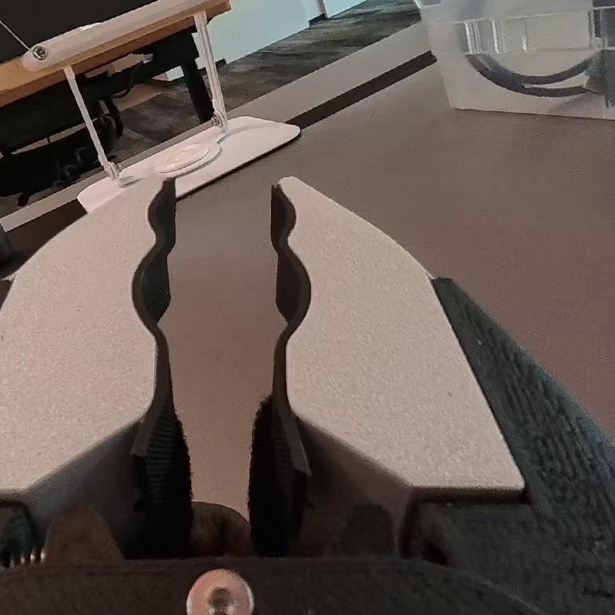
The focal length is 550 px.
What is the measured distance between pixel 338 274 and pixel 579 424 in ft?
0.13

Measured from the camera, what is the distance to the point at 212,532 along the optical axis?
220 mm

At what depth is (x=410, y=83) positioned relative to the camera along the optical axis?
57.5 centimetres

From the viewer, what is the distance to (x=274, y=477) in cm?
22.6

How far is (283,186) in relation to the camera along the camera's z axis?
0.387 feet

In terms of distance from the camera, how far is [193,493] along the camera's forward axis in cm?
23.3

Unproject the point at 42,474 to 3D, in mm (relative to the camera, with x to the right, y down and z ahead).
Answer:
(-31, 19, 64)

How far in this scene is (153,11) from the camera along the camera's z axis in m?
0.45

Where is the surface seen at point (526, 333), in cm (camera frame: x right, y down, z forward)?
(9.0, 0.8, 25.8)

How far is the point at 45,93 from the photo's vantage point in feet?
5.03

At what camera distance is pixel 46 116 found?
1.57 meters

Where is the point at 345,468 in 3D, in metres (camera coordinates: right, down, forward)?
(0.004, 0.018, 0.072)

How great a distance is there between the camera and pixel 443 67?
0.46 m
